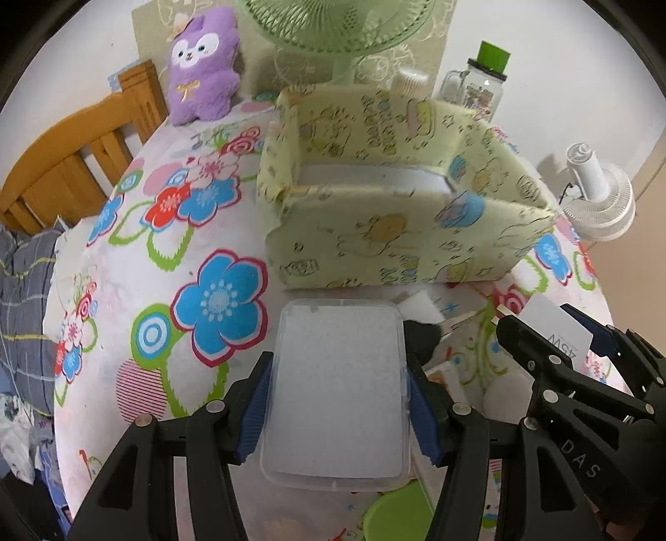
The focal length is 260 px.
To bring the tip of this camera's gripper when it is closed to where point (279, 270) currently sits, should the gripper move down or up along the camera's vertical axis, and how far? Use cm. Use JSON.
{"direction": "up", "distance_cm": 4.8}

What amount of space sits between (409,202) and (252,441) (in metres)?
0.116

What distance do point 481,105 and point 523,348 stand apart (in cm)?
41.5

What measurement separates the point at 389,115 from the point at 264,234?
6.95 inches

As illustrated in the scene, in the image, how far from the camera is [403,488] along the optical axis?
0.424 feet

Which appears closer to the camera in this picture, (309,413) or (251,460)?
(309,413)

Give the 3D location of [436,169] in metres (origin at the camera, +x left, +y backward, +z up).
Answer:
(-0.113, -0.251, 0.137)

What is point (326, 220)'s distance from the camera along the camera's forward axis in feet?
0.384

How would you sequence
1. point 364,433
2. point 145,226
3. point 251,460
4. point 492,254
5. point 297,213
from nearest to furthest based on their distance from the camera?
point 364,433
point 297,213
point 251,460
point 492,254
point 145,226

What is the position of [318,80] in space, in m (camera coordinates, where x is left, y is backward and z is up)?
(0.034, -0.363, 0.401)

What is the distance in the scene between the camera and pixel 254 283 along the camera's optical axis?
194 millimetres

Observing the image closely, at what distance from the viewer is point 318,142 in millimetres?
219

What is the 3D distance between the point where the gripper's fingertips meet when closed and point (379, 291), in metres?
0.082

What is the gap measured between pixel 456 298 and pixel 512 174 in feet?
0.389

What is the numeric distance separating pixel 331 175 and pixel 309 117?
0.212 feet

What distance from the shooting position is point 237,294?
0.619 ft

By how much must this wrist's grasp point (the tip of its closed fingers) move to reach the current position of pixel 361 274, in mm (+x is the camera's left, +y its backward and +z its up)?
(-18, -45, 46)

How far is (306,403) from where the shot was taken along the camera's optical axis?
0.092 metres

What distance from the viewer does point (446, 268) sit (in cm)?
17.3

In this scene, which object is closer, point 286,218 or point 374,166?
point 286,218

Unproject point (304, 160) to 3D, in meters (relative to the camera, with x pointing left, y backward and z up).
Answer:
(0.033, -0.236, 0.134)

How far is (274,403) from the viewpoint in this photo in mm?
92

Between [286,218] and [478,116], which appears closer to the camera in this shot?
[286,218]

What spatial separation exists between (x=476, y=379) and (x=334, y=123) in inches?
9.94

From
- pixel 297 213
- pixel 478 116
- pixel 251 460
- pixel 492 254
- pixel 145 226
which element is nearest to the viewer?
pixel 297 213

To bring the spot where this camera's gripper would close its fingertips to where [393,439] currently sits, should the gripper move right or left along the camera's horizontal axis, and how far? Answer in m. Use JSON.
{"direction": "right", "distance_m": 0.021}

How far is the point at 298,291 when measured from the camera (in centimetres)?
19.3
